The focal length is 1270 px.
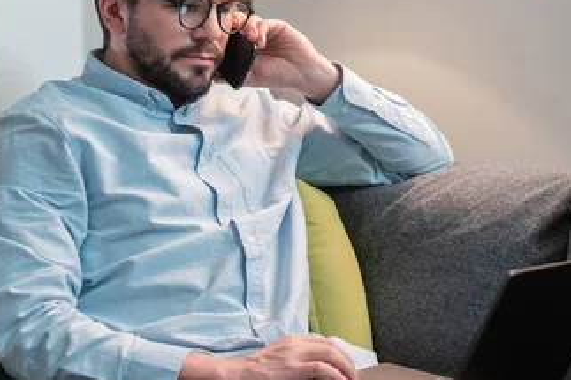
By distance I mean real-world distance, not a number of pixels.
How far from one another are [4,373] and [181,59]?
20.7 inches

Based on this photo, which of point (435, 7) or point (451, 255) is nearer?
point (451, 255)

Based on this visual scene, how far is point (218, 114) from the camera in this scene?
194 cm

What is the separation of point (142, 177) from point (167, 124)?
0.12 meters

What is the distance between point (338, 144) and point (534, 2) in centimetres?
115

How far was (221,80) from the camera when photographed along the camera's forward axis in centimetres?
214

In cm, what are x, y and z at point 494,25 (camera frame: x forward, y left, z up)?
(309, -50, 40)

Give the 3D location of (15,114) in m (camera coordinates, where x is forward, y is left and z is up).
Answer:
(1.77, 0.38, 0.11)

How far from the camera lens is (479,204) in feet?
6.26

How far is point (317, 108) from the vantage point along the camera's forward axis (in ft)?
6.79

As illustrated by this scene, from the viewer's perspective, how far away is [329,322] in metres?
1.92

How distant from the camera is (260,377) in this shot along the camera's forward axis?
1570 mm

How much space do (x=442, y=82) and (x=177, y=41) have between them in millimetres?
1412

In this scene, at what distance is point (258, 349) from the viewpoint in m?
1.77

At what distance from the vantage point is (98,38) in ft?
11.6

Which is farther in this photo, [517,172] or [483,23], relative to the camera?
[483,23]

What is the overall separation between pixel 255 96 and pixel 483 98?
1209mm

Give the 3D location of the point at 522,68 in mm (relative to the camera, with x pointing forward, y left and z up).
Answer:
(3063, -567, 292)

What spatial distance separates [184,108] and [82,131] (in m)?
0.18

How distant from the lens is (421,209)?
77.8 inches

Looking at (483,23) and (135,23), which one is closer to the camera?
(135,23)
